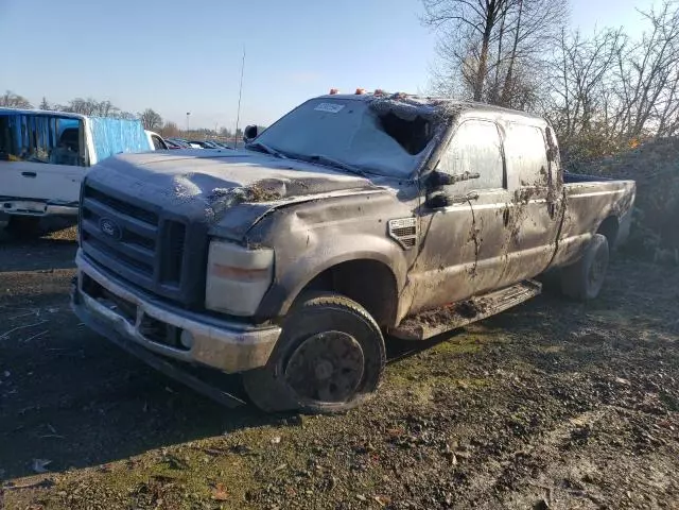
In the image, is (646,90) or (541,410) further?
(646,90)

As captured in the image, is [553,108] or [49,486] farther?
[553,108]

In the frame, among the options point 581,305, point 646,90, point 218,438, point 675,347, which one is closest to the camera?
point 218,438

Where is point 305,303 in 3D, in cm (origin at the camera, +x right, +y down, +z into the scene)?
(-20, 28, 328)

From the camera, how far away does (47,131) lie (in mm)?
8492

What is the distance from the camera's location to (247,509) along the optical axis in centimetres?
267

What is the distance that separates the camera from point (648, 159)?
1148 cm

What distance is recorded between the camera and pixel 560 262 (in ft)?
19.8

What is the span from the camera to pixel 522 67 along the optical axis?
24172mm

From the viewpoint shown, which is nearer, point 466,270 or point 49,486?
point 49,486

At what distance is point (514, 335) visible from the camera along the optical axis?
5504 millimetres

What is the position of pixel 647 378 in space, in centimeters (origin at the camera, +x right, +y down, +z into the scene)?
(256, 103, 466)

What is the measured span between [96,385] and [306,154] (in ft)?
7.42

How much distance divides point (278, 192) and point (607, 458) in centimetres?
254

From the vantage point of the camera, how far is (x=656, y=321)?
6.18 metres

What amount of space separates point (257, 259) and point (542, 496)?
6.43 feet

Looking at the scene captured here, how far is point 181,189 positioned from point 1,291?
366 cm

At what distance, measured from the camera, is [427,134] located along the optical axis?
427 cm

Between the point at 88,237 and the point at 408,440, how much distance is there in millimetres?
2520

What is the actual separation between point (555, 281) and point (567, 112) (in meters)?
15.9

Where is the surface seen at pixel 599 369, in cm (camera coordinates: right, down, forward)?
(223, 97, 479)

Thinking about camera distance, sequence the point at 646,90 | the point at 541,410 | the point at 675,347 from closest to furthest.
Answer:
the point at 541,410 → the point at 675,347 → the point at 646,90

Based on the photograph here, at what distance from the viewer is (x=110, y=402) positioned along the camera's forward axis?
11.6ft
